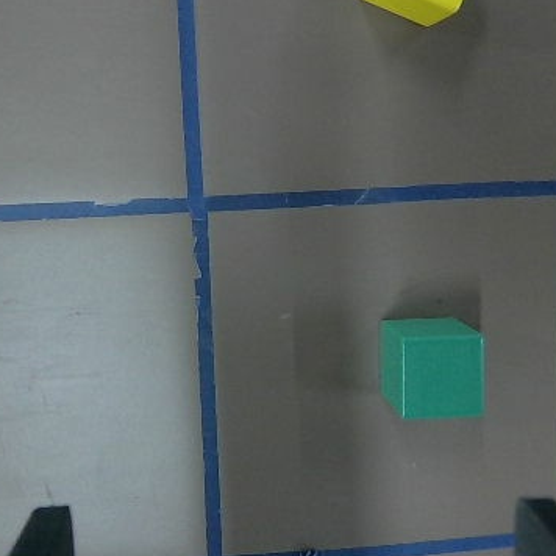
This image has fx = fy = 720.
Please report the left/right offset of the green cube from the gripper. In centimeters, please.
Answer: 10.0 cm to the right to line up with the green cube.
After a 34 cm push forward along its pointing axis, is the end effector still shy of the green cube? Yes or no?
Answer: No.
